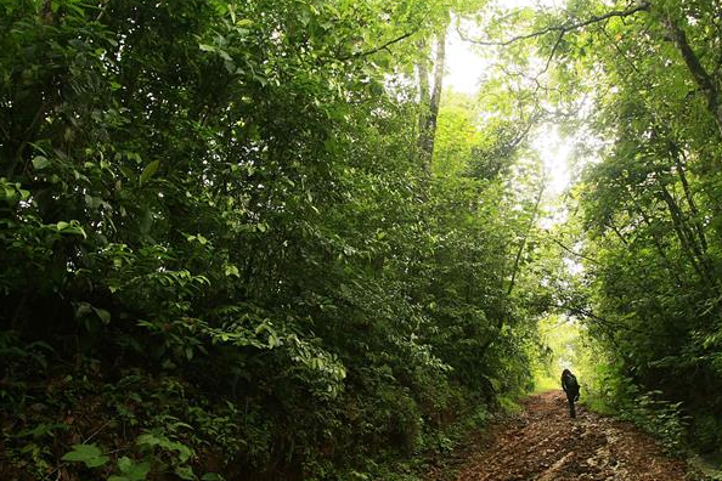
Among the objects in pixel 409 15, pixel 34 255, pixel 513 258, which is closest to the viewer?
pixel 34 255

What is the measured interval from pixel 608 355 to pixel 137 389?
15.8 m

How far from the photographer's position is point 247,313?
460cm

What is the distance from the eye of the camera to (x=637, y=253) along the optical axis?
10.3 m

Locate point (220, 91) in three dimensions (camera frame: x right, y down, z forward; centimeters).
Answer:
(-155, -164, 516)

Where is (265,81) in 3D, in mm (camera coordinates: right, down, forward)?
(-951, -1589, 4670)

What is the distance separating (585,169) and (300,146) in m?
7.81

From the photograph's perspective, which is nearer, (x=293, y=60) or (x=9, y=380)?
(x=9, y=380)

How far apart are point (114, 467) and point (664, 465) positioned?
751 cm

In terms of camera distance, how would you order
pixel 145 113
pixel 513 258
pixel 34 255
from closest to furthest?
pixel 34 255
pixel 145 113
pixel 513 258

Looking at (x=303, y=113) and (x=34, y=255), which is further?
(x=303, y=113)

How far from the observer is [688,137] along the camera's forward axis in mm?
7234

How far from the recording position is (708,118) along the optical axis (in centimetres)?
663

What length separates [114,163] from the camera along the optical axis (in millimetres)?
4118

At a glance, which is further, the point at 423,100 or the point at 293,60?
the point at 423,100

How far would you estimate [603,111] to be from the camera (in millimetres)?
10083

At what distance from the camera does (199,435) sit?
173 inches

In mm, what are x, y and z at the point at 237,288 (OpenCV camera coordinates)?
(-1452, 584, 5319)

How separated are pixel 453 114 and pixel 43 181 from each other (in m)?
14.3

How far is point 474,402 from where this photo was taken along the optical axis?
11.7 m

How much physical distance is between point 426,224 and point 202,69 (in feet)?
17.3

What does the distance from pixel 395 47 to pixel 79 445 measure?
354 inches

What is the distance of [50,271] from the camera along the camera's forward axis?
3.46 meters
